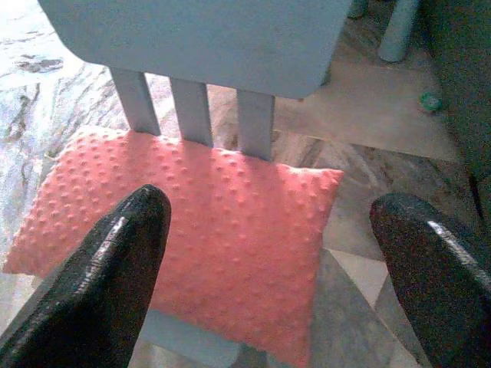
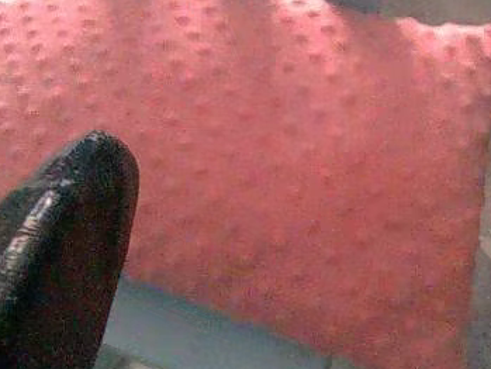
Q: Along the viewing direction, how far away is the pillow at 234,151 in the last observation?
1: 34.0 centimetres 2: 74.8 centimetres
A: 1
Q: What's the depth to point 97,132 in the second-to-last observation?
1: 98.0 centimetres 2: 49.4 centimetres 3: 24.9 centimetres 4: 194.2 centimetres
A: 2
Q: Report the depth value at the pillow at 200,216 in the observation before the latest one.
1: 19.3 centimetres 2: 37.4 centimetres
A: 2
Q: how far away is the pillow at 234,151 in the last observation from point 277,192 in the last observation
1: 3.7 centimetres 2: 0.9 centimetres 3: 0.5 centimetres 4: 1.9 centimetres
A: 1
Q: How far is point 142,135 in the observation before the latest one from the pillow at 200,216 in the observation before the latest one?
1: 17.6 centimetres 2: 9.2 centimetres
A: 1
